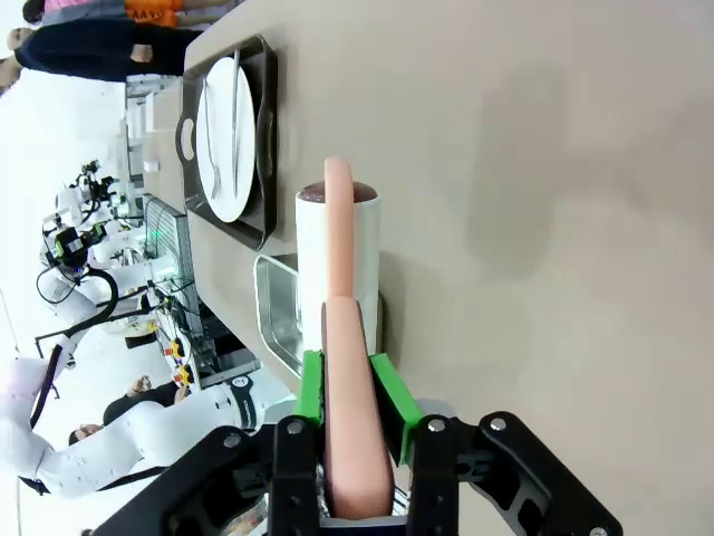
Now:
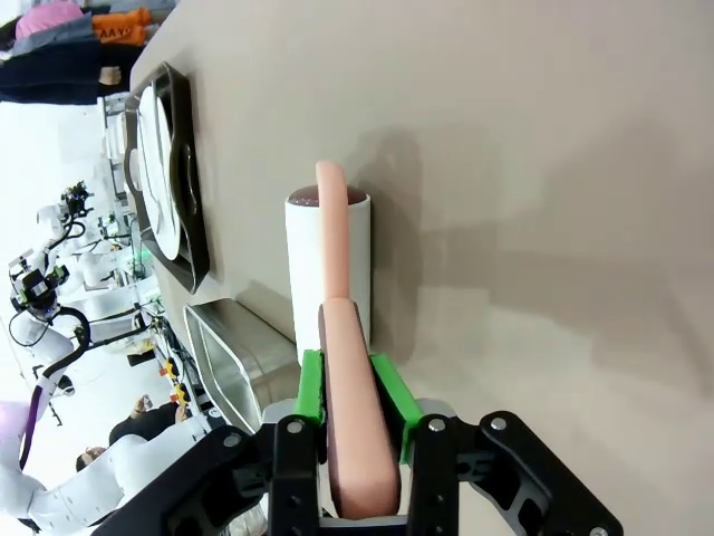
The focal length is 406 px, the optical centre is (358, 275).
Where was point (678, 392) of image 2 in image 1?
[705, 291]
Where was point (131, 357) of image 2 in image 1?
[129, 340]
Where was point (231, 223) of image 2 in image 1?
hidden
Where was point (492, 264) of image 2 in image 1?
[577, 204]
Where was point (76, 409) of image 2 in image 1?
[74, 383]
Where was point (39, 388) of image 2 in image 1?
[59, 347]
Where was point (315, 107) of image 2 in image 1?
[431, 85]
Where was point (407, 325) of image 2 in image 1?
[500, 257]
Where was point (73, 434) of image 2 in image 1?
[69, 409]
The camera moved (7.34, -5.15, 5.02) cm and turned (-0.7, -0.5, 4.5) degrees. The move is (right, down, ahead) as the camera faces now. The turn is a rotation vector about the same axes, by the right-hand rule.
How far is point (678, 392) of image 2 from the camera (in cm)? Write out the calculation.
Same point in image 1: (705, 291)
Lens distortion: too large to triangulate
Depth ≈ 11.1 cm
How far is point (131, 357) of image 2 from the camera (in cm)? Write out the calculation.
Same point in image 1: (129, 340)
Lens distortion: too large to triangulate
Depth ≈ 373.9 cm
